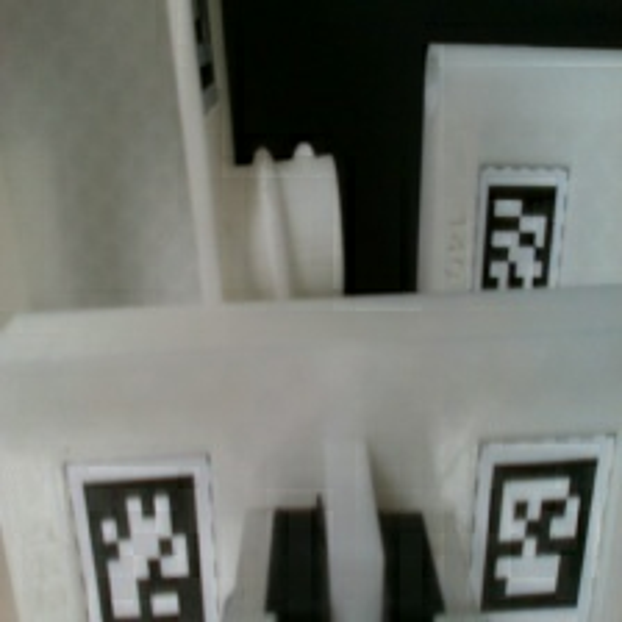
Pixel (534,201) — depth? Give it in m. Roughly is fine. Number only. 0.12
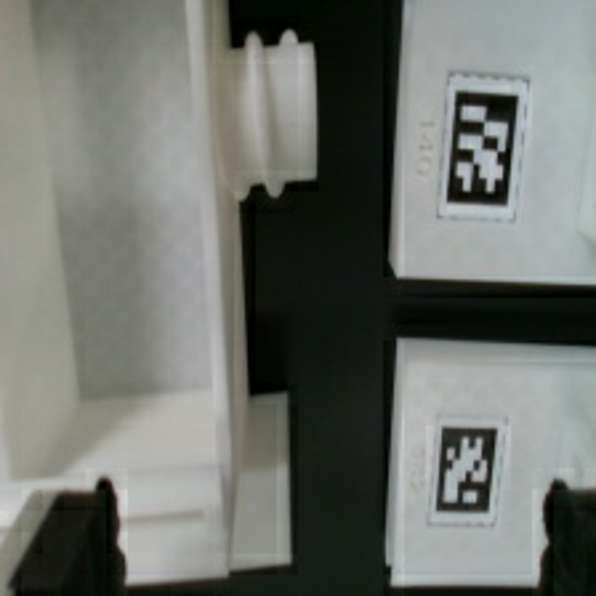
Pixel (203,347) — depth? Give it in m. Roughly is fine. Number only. 0.15
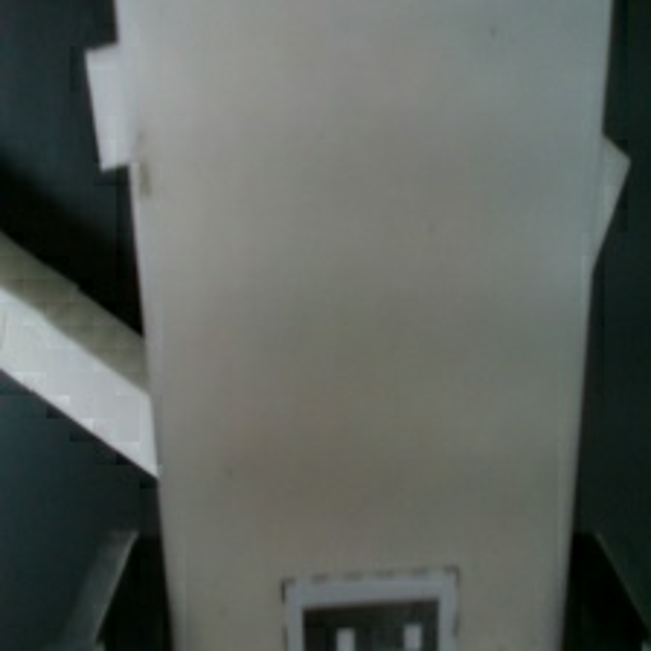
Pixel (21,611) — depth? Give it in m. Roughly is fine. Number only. 0.25
